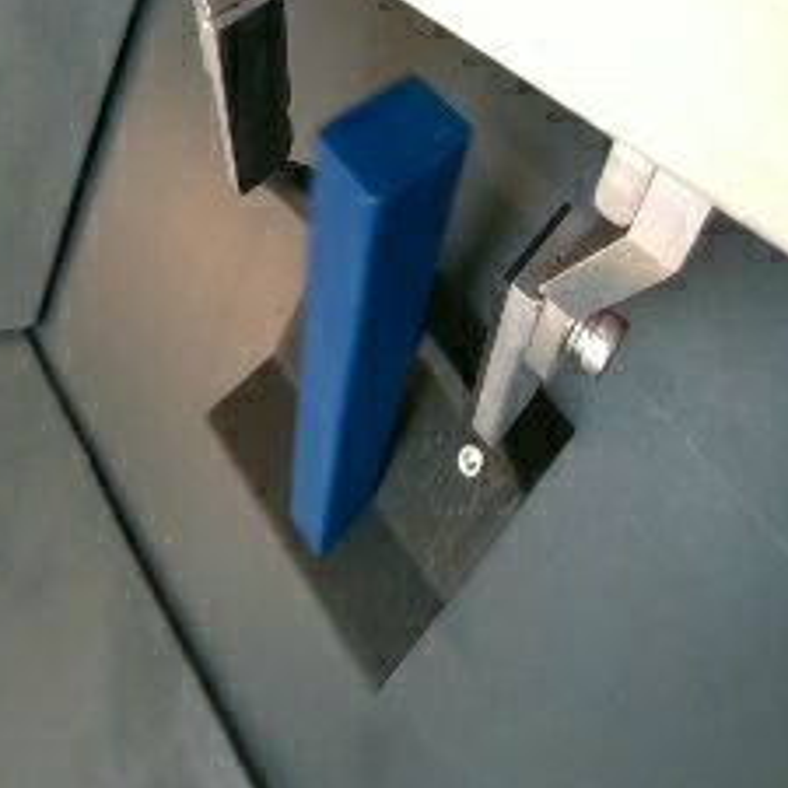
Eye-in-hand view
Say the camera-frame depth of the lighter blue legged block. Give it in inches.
4.5 inches
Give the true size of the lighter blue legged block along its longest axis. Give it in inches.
5.7 inches
